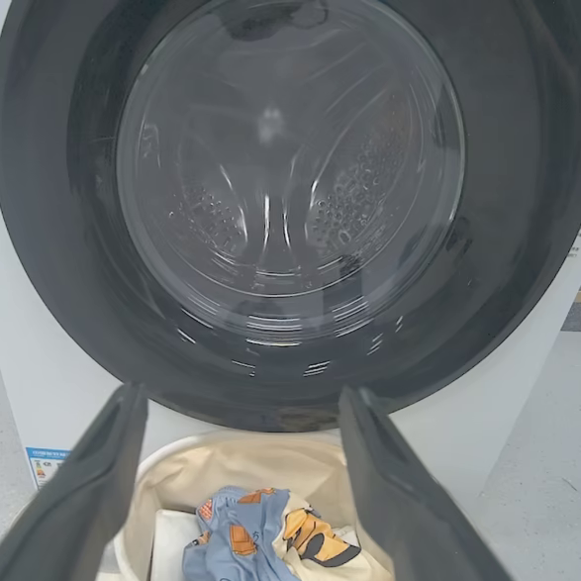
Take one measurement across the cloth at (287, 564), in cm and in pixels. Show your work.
Real span ≈ 17.9 cm
Opposite edges: (183, 556), (360, 571)
Span in pixels = √((360 − 183)² + (571 − 556)²) = 178 px
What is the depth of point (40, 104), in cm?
37.4
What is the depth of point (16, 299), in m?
0.496
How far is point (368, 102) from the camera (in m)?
0.398
